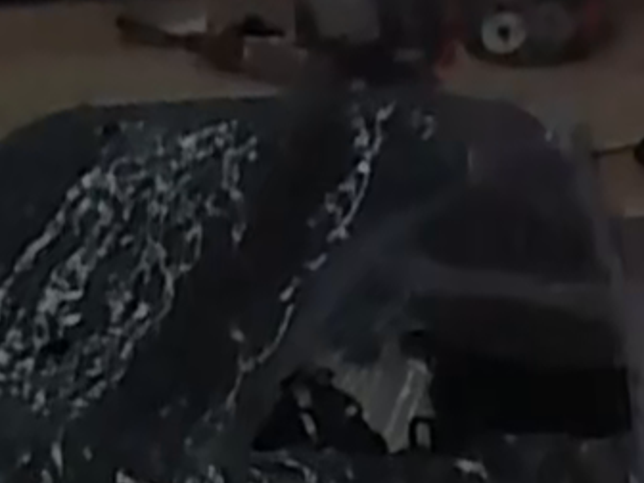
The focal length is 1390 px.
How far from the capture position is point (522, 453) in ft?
1.385

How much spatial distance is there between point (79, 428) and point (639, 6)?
47.8cm

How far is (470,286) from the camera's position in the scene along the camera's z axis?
1.511ft

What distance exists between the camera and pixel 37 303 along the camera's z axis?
0.488 meters

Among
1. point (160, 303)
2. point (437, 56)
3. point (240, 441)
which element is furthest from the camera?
point (437, 56)

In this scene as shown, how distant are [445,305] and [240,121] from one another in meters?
0.158

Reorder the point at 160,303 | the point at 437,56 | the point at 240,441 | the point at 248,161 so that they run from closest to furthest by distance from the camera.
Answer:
the point at 240,441 < the point at 160,303 < the point at 248,161 < the point at 437,56

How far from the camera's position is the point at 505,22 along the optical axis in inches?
28.88

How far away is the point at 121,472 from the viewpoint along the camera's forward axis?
437mm

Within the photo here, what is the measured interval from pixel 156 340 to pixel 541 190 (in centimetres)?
17.1

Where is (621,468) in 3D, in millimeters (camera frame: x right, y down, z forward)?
(93, 71, 429)

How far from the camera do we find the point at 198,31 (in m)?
0.756

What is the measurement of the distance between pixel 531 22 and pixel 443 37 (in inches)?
2.11

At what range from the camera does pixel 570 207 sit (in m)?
0.549

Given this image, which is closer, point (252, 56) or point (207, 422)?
point (207, 422)

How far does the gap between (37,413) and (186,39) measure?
0.341 metres

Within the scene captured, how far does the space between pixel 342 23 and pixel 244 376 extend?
0.976 feet

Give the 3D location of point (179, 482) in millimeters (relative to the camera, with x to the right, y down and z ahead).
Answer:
(-45, 76, 436)

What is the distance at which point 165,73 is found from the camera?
74.7 centimetres

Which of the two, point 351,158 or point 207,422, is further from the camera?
point 351,158

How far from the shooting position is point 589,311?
463 mm

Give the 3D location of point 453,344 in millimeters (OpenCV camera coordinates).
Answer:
(43, 34, 453)

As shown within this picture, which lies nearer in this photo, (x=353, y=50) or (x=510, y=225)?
(x=510, y=225)
